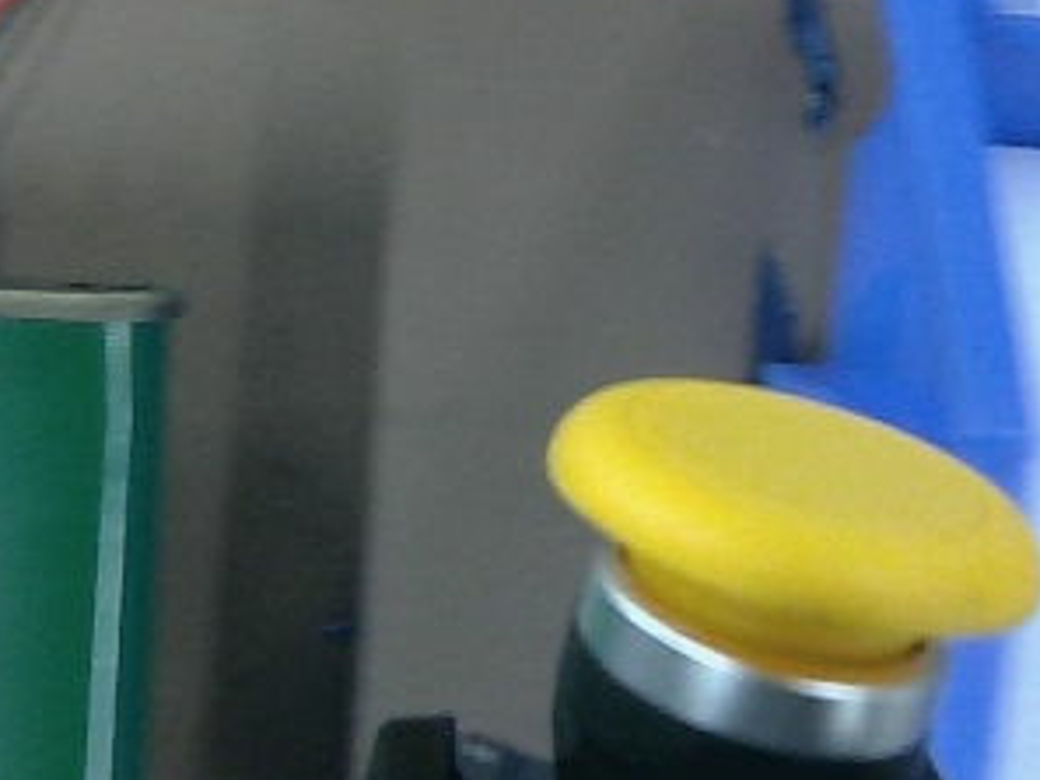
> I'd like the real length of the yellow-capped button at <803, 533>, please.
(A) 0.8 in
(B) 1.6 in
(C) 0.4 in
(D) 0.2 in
B
